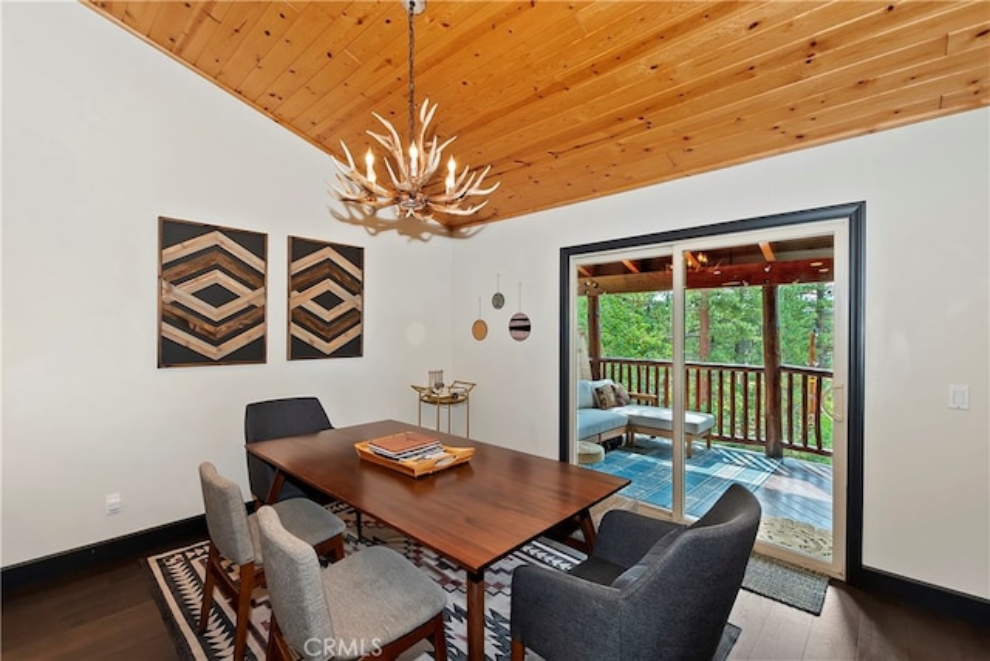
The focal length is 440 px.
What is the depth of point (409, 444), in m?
2.158
